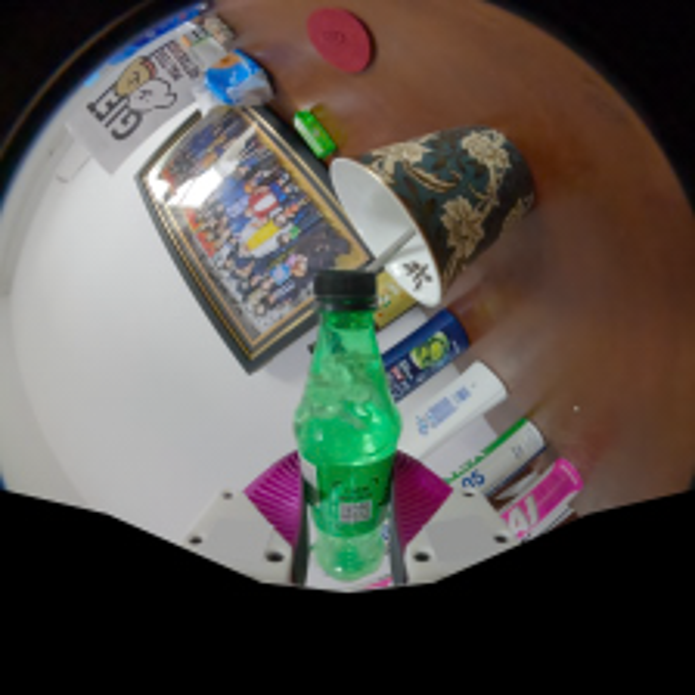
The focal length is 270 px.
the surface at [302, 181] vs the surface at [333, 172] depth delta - 0.29 m
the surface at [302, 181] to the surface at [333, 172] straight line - 0.36 m
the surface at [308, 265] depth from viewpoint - 0.46 m
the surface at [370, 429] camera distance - 0.10 m
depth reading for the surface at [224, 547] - 0.06 m
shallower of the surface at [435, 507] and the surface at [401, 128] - the surface at [435, 507]
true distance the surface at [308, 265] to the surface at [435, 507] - 0.44 m
